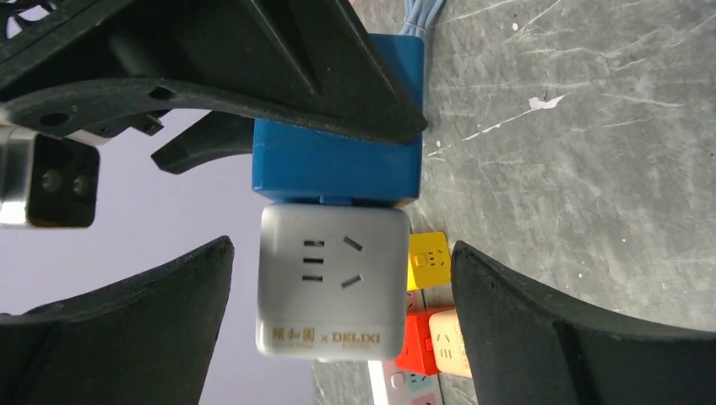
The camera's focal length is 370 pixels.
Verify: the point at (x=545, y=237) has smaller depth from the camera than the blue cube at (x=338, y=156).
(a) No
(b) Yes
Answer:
(a)
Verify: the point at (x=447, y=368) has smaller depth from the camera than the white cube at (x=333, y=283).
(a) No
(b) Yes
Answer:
(a)
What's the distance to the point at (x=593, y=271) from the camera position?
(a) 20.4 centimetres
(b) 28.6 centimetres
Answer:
(b)
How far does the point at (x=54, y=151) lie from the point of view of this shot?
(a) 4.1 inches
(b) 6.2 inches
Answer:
(b)
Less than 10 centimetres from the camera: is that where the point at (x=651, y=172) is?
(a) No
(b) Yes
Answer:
(a)
